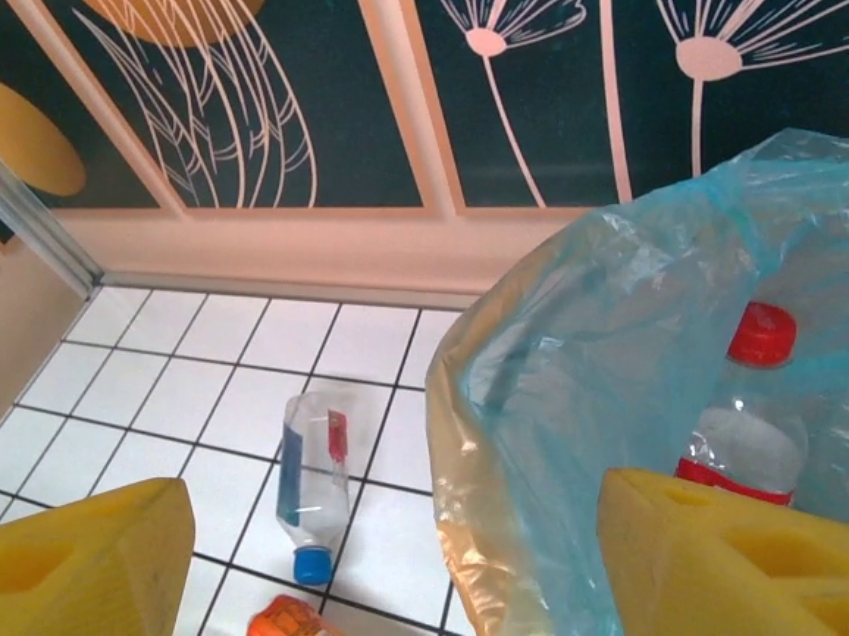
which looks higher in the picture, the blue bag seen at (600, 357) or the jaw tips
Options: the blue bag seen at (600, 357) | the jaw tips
the blue bag seen at (600, 357)
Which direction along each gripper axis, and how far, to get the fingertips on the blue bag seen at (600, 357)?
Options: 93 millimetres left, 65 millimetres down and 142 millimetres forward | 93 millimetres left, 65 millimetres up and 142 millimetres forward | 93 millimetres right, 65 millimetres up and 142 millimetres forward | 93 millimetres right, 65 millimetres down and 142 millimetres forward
93 millimetres right, 65 millimetres down and 142 millimetres forward
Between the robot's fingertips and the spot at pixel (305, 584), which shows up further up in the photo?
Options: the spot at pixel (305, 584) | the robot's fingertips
the robot's fingertips
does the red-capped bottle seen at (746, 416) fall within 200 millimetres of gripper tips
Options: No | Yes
No
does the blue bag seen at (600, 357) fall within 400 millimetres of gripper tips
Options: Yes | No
Yes
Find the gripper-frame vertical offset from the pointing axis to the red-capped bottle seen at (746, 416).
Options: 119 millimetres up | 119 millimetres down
119 millimetres down
